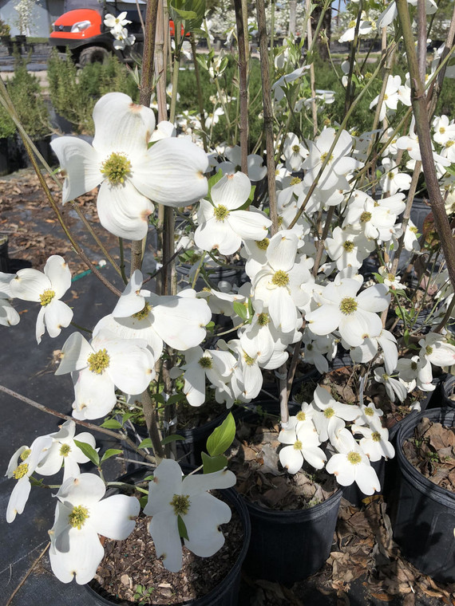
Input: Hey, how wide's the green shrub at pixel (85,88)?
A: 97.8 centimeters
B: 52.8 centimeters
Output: B
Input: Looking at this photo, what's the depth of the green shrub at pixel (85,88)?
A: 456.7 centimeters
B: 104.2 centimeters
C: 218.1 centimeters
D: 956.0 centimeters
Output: A
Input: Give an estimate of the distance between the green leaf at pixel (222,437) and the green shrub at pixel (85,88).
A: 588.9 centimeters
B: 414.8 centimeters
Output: B
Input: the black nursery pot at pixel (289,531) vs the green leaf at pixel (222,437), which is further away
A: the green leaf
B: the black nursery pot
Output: B
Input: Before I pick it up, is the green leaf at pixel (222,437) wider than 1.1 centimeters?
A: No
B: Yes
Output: B
